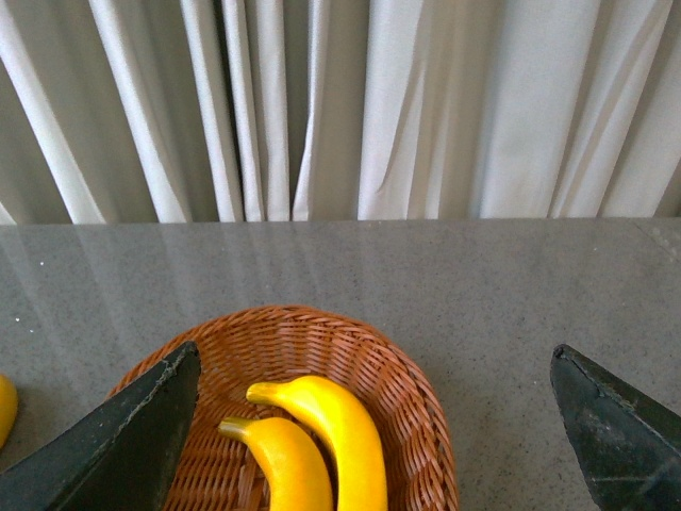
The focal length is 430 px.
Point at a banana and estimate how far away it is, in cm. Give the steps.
Pixel: (287, 455)
Edge pixels: (264, 473), (312, 442)
Size in the image = √((312 - 264)² + (473 - 442)²) = 57 px
Physical size ≈ 3.8 cm
Distance = focal length × physical size / size in the image = 430 × 3.8 / 57 = 28.7 cm
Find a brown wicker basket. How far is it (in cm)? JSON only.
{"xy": [249, 346], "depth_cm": 37.0}
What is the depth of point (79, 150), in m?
0.597
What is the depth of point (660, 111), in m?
0.541
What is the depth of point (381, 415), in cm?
32.5
